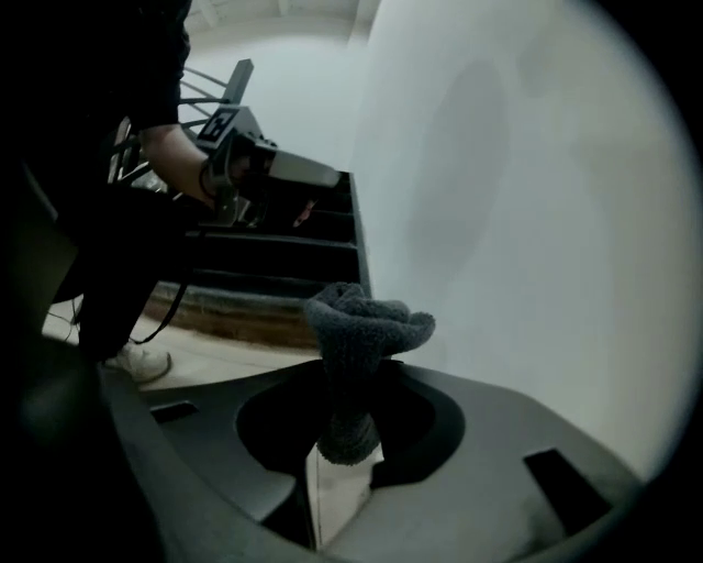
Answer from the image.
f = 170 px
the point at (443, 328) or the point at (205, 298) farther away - The point at (205, 298).
